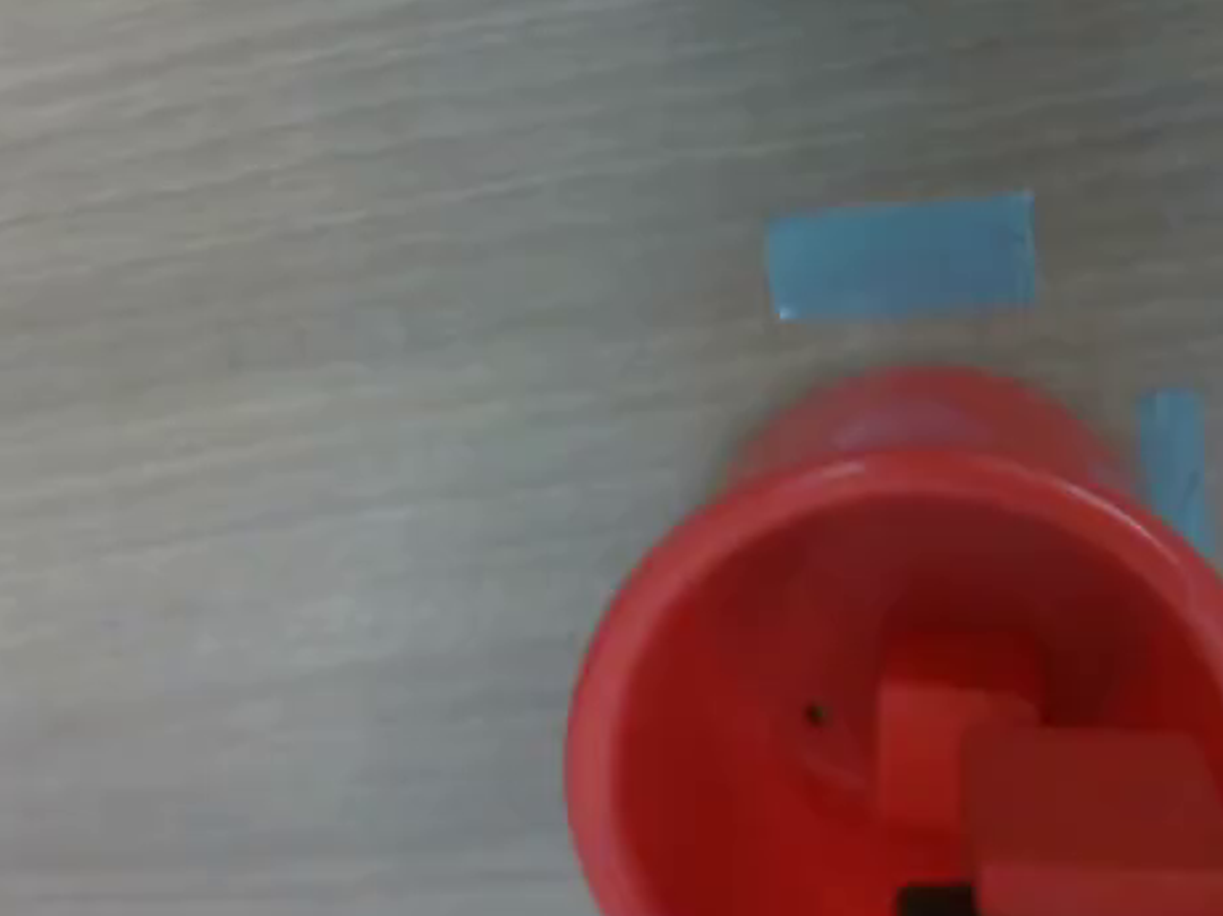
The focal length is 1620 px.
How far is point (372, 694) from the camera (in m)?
0.30
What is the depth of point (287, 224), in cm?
27.5
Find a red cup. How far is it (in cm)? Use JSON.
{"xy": [760, 739], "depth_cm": 27.6}
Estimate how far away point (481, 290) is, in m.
0.28
